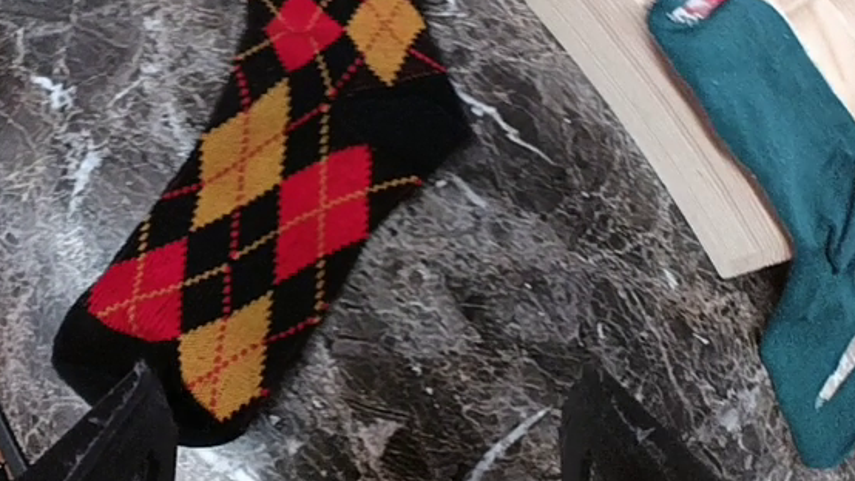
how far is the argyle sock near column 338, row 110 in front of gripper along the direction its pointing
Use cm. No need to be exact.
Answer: 13 cm or so.
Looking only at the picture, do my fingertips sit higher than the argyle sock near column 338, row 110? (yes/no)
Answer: No.
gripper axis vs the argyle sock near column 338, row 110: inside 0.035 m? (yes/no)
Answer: yes
